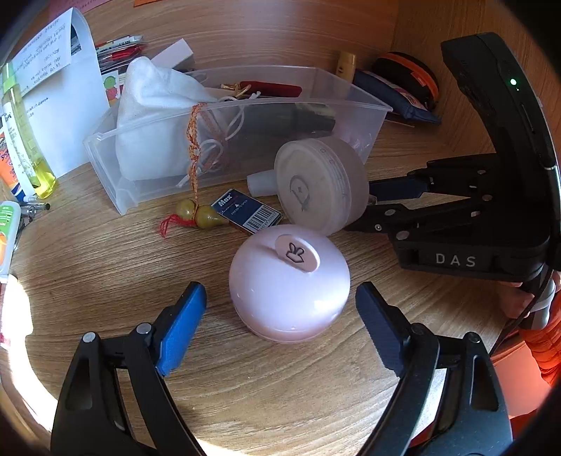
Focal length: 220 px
**Question:** Which of the wooden desk @ (105, 267) and the pink dome-shaped gadget @ (289, 284) is at the greater distance from the camera?
**Answer:** the wooden desk

**Question:** Please estimate how far the wooden desk @ (105, 267) lies from the pink dome-shaped gadget @ (289, 284). Use meters.
**Answer:** about 0.140 m

**Question:** which is nearer, point (326, 97) or point (398, 302)
**Answer:** point (398, 302)

